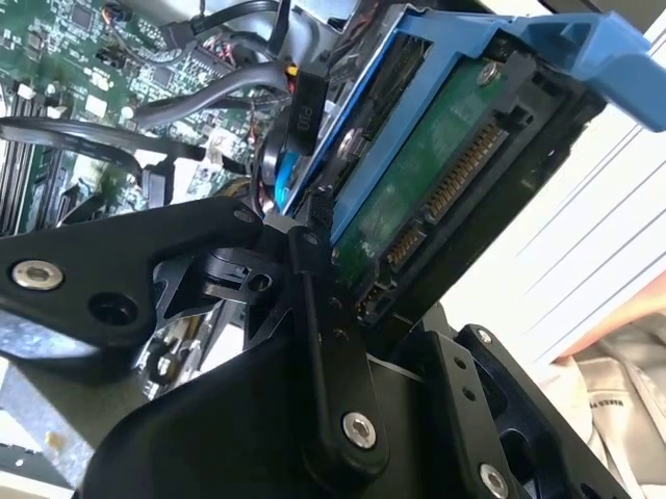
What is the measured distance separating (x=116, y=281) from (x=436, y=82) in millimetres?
91

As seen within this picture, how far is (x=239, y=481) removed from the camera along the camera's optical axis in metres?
0.056

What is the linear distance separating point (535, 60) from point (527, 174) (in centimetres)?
2.2

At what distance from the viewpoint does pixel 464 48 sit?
0.336 ft

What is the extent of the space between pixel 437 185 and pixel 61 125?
0.164 metres

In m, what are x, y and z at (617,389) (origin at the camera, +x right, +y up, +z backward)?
(0.384, -0.189, -0.547)

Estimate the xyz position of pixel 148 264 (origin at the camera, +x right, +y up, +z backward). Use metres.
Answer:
(-0.034, -0.003, -0.077)

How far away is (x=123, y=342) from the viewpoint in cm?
6.2

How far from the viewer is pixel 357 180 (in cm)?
13.7

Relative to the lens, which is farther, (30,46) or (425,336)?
(30,46)

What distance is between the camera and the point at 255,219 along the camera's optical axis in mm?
107

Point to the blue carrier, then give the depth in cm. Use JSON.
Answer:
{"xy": [465, 34], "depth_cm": 10.4}

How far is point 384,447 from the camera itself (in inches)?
2.51

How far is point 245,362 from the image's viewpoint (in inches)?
2.92

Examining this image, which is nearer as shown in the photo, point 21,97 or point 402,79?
point 402,79

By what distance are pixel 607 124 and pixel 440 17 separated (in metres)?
0.269

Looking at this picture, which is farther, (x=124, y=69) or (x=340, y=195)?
(x=124, y=69)

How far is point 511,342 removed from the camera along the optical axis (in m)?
0.442
